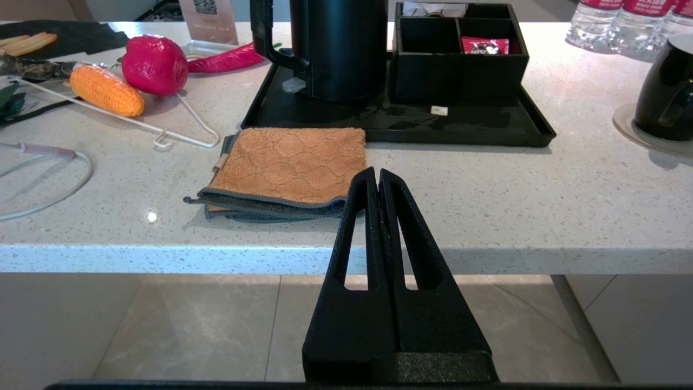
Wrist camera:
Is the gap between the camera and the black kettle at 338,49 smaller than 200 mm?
No.
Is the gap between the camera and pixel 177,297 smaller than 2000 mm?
Yes.
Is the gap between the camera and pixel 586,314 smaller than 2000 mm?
Yes.
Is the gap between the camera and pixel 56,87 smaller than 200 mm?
No.
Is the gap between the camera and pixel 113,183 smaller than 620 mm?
Yes.
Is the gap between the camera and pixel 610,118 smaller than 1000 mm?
Yes.
